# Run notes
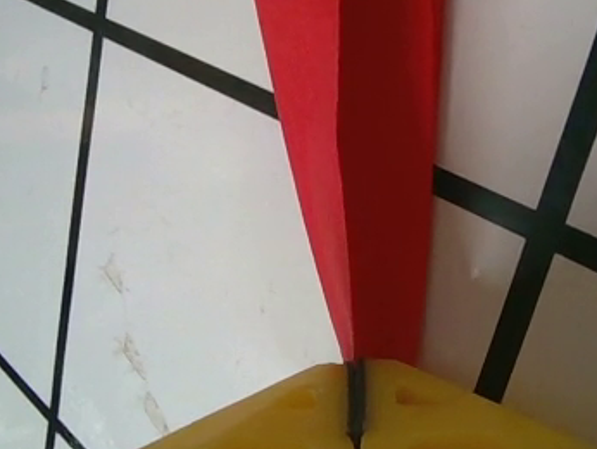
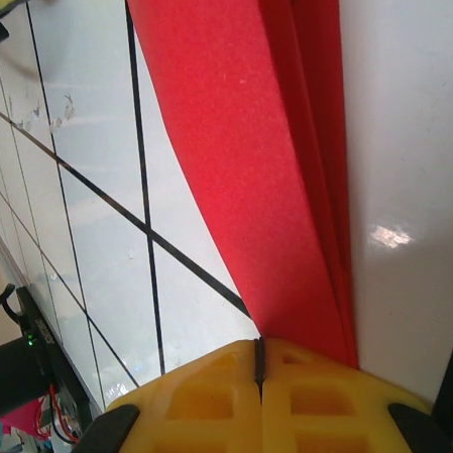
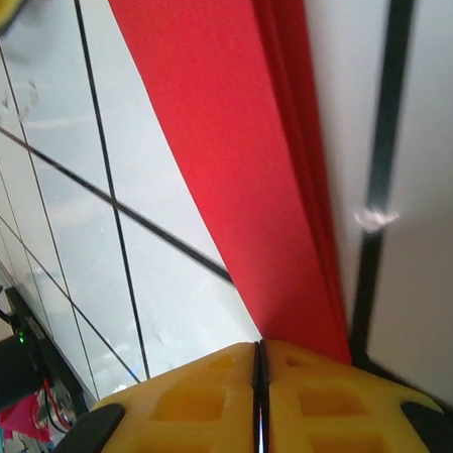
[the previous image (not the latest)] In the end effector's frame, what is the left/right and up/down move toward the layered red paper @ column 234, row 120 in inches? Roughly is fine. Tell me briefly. It needs 0 inches to the left and 2 inches up.
